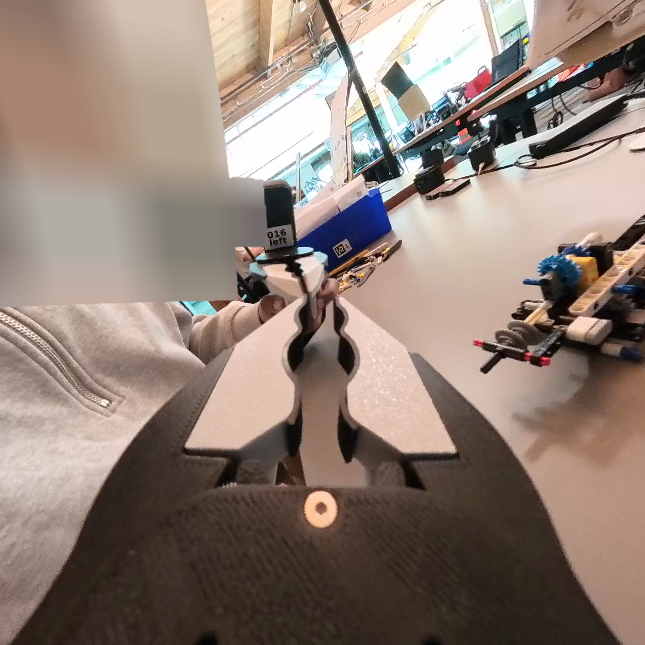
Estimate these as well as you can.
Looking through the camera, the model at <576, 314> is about 0.149 m away.
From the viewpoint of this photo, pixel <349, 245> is 0.653 m away.
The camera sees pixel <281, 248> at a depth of 0.358 m.
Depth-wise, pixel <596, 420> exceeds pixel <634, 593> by 0.045 m.
